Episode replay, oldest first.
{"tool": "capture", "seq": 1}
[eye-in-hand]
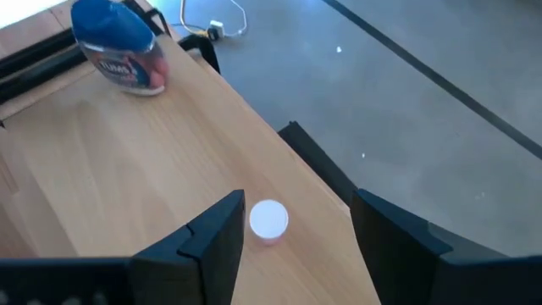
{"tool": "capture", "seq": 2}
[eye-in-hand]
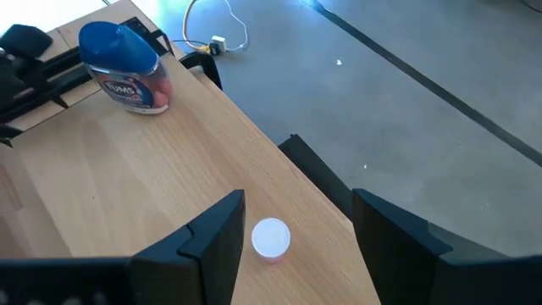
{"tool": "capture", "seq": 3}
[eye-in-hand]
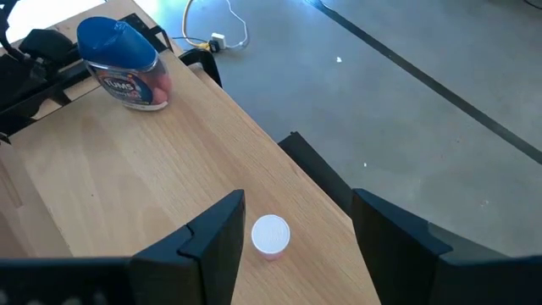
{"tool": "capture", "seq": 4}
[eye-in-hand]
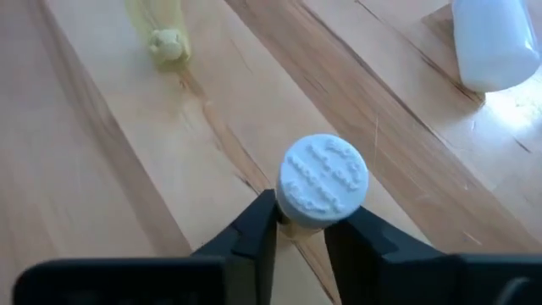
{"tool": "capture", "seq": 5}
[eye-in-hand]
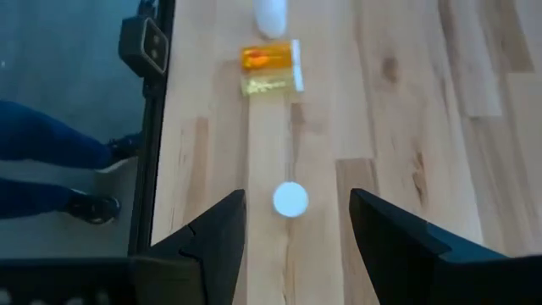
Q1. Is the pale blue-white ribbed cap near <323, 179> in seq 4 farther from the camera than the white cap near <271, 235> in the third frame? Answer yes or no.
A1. no

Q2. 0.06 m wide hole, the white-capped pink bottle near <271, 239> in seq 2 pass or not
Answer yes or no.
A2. yes

